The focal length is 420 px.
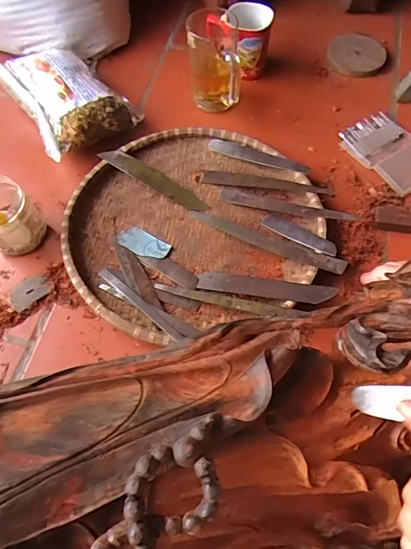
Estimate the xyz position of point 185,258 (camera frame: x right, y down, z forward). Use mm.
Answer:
(-27, -21, 567)

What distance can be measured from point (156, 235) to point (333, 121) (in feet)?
1.143

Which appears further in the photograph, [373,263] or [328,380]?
[373,263]

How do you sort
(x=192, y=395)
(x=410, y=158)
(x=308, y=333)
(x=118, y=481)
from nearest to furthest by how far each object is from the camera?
(x=118, y=481)
(x=192, y=395)
(x=308, y=333)
(x=410, y=158)

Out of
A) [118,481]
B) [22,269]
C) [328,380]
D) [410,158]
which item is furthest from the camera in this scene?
[410,158]

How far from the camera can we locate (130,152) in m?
0.638

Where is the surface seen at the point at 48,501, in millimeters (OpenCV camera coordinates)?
(-71, 104, 193)

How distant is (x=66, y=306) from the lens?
0.542 m

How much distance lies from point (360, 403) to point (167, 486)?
4.87 inches

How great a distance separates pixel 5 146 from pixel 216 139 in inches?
15.61

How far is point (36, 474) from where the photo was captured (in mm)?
196

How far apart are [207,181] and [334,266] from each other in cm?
22.6

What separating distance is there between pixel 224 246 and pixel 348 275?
0.547 ft

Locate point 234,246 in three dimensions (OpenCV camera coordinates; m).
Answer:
(0.039, -0.037, 0.570)

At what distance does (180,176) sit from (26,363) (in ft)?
1.091

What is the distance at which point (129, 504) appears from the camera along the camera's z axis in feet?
0.613

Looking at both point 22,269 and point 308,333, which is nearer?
point 308,333

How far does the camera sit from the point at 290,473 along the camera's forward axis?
23.4 cm

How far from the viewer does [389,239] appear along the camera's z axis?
57.5 cm

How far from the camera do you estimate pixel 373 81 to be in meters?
0.718

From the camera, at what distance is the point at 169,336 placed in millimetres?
483

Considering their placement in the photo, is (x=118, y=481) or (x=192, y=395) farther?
(x=192, y=395)

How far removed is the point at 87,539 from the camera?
0.205 m
